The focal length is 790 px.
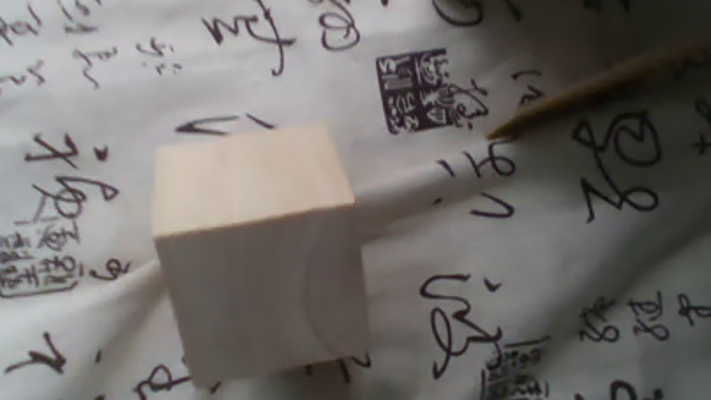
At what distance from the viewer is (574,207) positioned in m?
0.314

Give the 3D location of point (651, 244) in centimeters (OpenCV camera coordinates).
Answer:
(11.7, 1.7, 31.4)

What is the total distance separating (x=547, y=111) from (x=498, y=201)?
0.040 m

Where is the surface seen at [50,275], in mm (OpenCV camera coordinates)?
(-115, 29, 300)

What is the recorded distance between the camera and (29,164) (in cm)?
30.5

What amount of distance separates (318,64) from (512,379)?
0.475 ft

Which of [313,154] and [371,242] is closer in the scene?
[313,154]

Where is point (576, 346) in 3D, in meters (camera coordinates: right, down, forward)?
(0.086, 0.057, 0.308)

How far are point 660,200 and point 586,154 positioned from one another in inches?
1.37

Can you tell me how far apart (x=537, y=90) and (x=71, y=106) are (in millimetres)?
182

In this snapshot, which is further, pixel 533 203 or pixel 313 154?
pixel 533 203

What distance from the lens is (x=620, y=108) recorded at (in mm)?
319

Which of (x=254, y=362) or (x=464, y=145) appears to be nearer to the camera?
(x=254, y=362)

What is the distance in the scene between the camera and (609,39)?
1.062 feet

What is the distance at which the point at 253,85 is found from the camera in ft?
1.034

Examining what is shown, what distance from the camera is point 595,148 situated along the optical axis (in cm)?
31.7

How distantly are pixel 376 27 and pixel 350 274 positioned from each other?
0.123 metres

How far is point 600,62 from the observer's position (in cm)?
32.3

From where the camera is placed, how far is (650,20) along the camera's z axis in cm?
32.5

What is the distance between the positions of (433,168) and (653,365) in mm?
115

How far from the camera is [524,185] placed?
31.3cm
